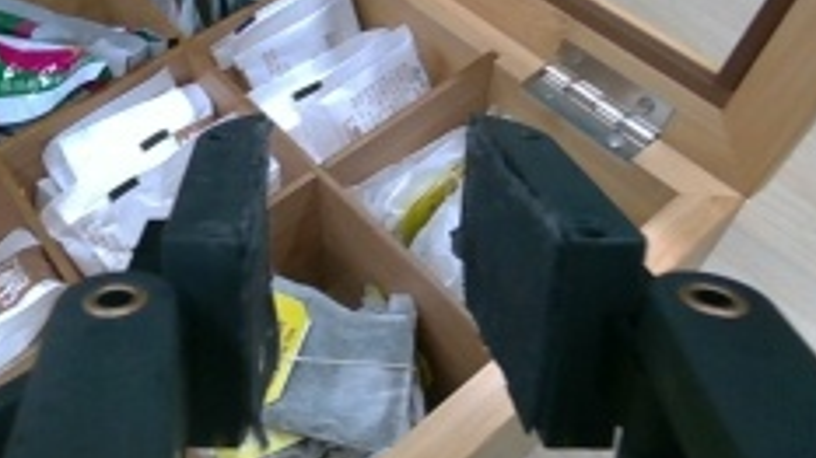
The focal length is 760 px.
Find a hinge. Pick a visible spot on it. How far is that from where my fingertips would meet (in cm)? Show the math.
Where the fingertips would meet: at (360, 169), depth ≈ 11.2 cm
Hinge: at (618, 113), depth ≈ 22.0 cm
Forward = object depth - fingertip depth = 22.0 - 11.2 = 10.8 cm
Right of the fingertips ≈ 8.3 cm
Down from the fingertips ≈ -1.0 cm
Distance = √(forward² + right² + down²) = √(10.8² + 8.3² + (-1.0)²) = 13.7 cm
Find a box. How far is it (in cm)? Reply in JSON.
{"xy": [681, 113], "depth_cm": 20.8}
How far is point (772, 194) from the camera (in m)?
0.29
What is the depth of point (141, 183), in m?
0.22
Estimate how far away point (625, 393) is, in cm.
7.4
